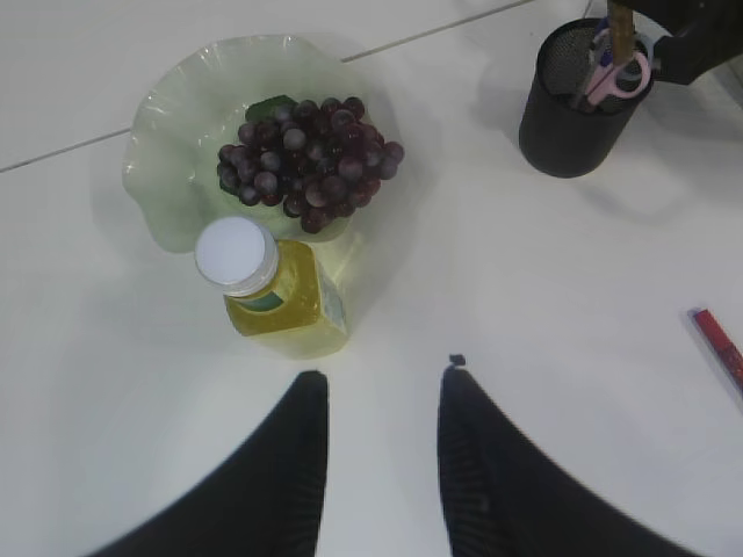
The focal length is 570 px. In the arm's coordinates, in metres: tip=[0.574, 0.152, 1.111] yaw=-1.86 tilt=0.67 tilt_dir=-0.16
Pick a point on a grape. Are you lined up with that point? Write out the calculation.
Grape: pixel (308, 157)
Going straight down, the gripper lands at: (421, 435)
Gap right in the picture ≈ -0.086 m
Gap up in the picture ≈ 0.214 m
Picture right, in the arm's axes = (cos(yaw), sin(yaw)) = (cos(-1.86), sin(-1.86)) = (-0.285, -0.958)
Picture up, in the arm's axes = (-sin(yaw), cos(yaw)) = (0.958, -0.285)
Move = gap right × picture right + gap up × picture up = -0.086 × (-0.285, -0.958) + 0.214 × (0.958, -0.285) = (0.230, 0.021) m
Target = tip + move = (0.574, 0.152) + (0.230, 0.021) = (0.804, 0.173) m
Length of the move = √(0.230² + 0.021²) = 0.231 m
Lined up (within 0.02 m)? 0.231 ≥ 0.02, so no
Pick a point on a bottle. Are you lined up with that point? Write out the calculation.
Bottle: pixel (273, 291)
Going straight down, the gripper lands at: (421, 435)
Gap right in the picture ≈ -0.078 m
Gap up in the picture ≈ 0.077 m
Picture right, in the arm's axes = (cos(yaw), sin(yaw)) = (cos(-1.86), sin(-1.86)) = (-0.285, -0.958)
Picture up, in the arm's axes = (-sin(yaw), cos(yaw)) = (0.958, -0.285)
Move = gap right × picture right + gap up × picture up = -0.078 × (-0.285, -0.958) + 0.077 × (0.958, -0.285) = (0.096, 0.053) m
Target = tip + move = (0.574, 0.152) + (0.096, 0.053) = (0.670, 0.205) m
Length of the move = √(0.096² + 0.053²) = 0.110 m
Lined up (within 0.02 m)? 0.110 ≥ 0.02, so no
